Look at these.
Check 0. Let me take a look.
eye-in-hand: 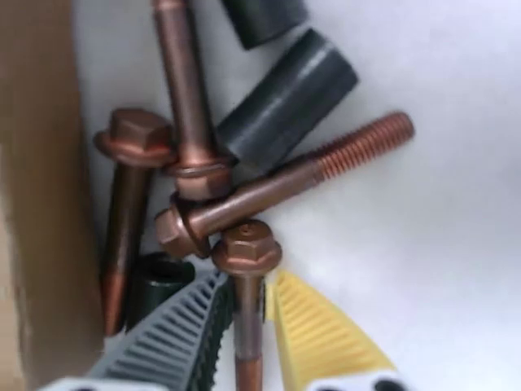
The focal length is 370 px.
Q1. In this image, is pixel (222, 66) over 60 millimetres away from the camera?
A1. yes

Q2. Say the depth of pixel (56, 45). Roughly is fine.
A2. roughly 102 millimetres

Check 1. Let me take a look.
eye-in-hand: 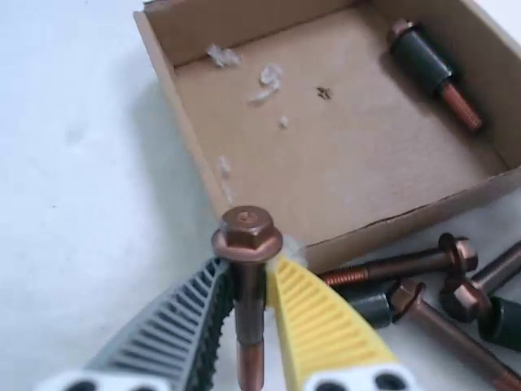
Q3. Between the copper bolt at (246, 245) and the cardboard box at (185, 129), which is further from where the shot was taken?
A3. the cardboard box

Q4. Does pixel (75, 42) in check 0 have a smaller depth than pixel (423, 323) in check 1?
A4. yes

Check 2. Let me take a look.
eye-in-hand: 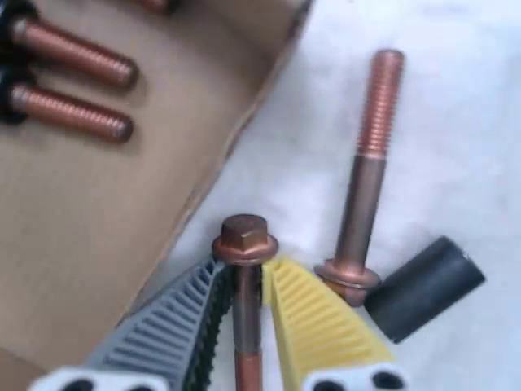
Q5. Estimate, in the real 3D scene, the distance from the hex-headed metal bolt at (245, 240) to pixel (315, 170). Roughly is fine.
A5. roughly 40 millimetres

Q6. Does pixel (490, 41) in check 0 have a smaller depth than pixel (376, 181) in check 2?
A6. yes

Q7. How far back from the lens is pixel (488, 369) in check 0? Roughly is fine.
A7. roughly 149 millimetres

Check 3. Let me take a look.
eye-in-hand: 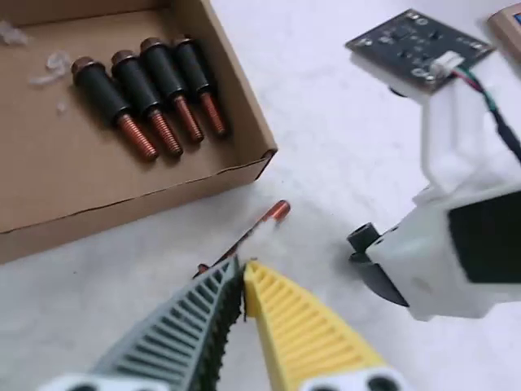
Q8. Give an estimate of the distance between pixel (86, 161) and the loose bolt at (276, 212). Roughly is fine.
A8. roughly 128 millimetres

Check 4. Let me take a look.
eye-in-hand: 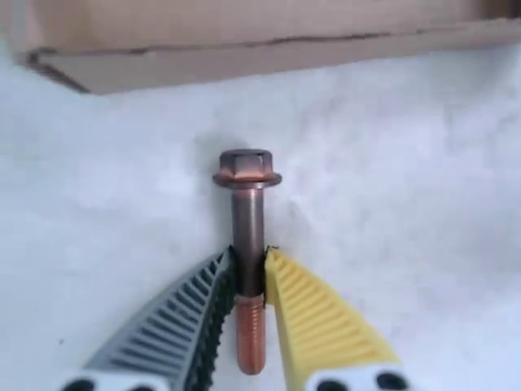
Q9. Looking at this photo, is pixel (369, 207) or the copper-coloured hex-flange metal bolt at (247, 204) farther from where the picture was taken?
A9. pixel (369, 207)

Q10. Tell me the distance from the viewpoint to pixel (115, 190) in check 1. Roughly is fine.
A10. roughly 238 millimetres

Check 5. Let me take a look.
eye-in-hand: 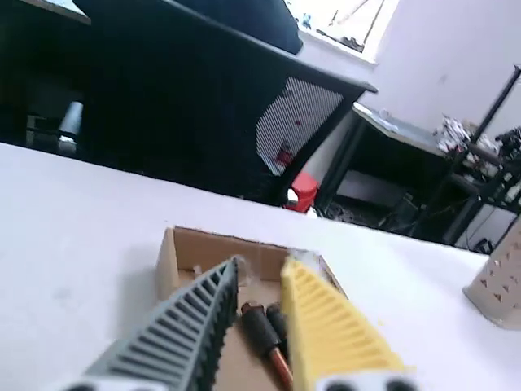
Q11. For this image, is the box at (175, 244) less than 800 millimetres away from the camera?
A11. yes

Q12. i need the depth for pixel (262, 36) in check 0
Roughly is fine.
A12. roughly 94 millimetres

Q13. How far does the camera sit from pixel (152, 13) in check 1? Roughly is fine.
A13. roughly 249 millimetres

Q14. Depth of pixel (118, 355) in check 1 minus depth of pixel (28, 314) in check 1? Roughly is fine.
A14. roughly -121 millimetres

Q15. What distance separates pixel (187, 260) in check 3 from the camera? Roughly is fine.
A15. roughly 222 millimetres

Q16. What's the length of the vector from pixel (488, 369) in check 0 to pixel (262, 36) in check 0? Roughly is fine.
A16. roughly 154 millimetres

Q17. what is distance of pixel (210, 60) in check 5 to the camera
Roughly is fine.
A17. roughly 639 millimetres

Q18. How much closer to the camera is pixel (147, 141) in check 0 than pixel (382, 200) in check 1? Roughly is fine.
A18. 107 millimetres

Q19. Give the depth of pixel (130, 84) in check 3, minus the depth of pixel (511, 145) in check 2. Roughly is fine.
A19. 119 millimetres

